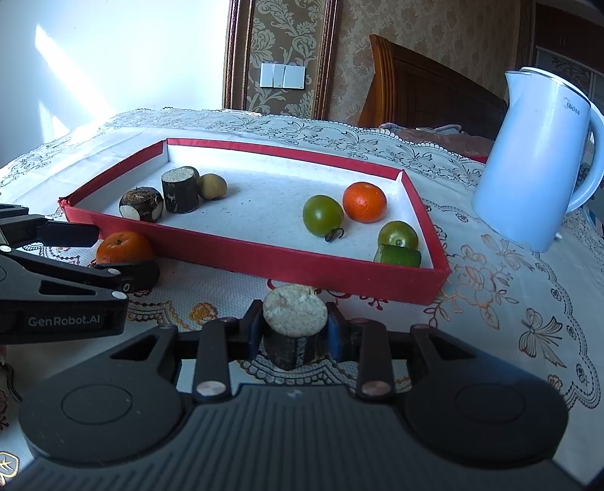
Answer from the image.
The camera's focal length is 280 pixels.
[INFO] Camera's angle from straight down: 53 degrees
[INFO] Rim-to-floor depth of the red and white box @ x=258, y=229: 0.032 m
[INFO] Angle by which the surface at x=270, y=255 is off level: 80 degrees
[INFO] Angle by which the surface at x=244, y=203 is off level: 1 degree
